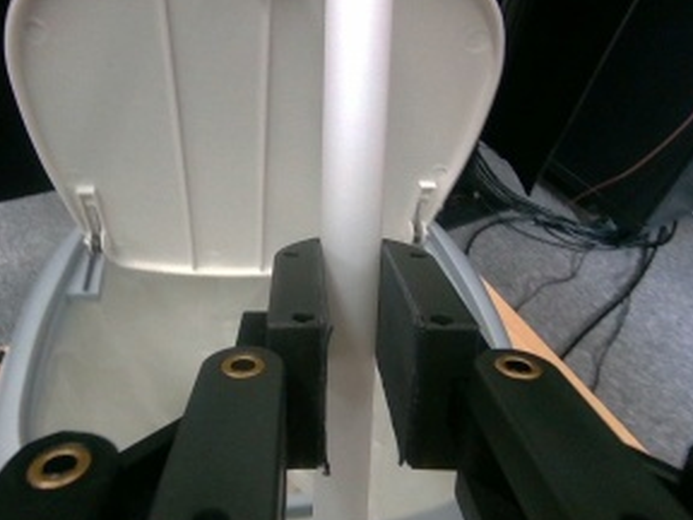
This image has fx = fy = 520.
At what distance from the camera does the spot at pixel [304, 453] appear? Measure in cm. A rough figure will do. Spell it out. Eight centimetres
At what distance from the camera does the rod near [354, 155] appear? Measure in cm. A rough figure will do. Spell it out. Ten centimetres
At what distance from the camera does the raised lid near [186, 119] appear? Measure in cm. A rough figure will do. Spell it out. Nineteen centimetres
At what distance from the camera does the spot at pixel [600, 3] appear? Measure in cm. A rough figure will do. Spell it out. One hundred twenty centimetres
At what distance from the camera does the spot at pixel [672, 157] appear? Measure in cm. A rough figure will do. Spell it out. One hundred thirty-seven centimetres
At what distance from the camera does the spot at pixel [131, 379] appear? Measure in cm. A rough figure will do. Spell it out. Twenty-nine centimetres
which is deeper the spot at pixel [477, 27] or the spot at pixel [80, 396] The spot at pixel [80, 396]
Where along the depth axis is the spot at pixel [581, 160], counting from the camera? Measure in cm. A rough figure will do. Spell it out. One hundred fifty-four centimetres
